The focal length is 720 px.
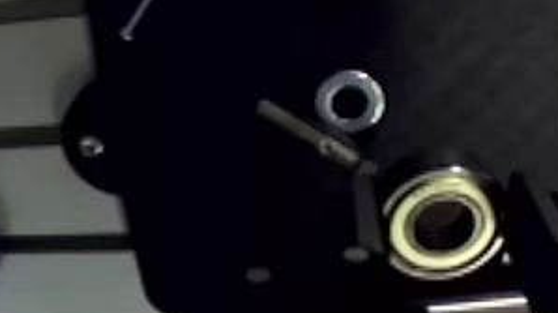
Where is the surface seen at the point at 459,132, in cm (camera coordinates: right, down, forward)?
(6.6, -0.9, 25.7)

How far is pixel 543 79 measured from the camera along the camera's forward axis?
0.246 m

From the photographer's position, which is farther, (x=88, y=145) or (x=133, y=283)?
(x=133, y=283)

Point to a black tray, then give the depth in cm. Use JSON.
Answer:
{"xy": [521, 34], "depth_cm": 23.8}

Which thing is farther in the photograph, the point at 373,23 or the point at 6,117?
the point at 6,117

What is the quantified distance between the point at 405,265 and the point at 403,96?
80 mm

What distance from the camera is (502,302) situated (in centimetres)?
30.1

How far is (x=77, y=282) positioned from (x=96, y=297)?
0.42 inches

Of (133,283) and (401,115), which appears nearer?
(401,115)

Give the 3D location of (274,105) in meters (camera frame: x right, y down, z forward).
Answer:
(-0.002, -0.017, 0.243)

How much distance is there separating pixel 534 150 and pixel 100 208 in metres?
0.170

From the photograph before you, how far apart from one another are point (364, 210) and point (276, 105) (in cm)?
9.5

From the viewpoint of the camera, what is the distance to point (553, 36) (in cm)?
23.8

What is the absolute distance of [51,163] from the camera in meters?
0.272

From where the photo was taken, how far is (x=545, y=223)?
145 millimetres

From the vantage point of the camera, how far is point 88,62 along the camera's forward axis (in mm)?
250

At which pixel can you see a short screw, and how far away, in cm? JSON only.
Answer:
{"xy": [302, 132], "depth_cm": 24.6}

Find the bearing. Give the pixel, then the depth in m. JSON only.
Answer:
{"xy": [403, 222], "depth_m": 0.182}

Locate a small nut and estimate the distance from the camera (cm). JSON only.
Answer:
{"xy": [352, 104], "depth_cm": 25.1}

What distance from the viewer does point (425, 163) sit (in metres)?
0.182

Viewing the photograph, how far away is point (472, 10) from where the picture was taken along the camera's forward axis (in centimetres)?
23.5
